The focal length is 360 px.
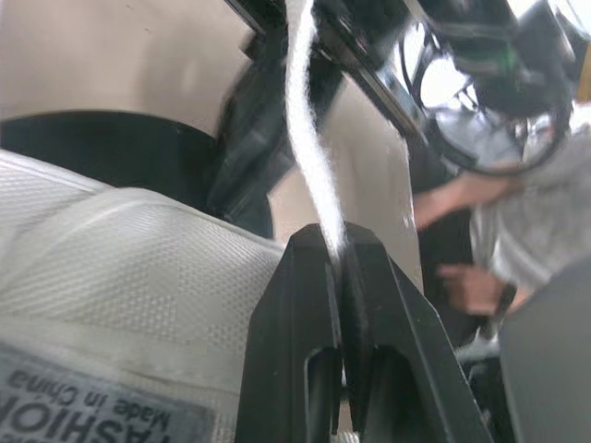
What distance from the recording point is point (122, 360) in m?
0.070

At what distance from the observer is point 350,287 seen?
0.067 metres

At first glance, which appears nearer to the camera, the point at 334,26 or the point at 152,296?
the point at 152,296

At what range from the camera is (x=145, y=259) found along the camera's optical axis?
84 millimetres

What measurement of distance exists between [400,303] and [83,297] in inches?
2.48

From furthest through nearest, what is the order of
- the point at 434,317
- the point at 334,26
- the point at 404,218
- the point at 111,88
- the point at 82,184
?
the point at 404,218 → the point at 111,88 → the point at 334,26 → the point at 82,184 → the point at 434,317

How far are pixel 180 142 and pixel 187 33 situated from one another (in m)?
0.099

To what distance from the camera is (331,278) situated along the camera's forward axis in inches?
2.61

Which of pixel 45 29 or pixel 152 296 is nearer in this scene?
pixel 152 296

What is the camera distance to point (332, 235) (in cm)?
7.8

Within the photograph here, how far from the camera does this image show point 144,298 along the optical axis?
0.256ft

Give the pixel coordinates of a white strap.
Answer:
[309, 138]

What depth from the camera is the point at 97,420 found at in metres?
0.063

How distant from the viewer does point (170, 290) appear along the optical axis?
0.082 meters

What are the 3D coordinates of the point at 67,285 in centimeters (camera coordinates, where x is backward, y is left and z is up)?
(-7.4, 4.7, -1.4)

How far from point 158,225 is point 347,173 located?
6.61 inches

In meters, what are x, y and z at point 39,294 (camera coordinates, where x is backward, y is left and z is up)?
(-0.070, 0.051, -0.015)
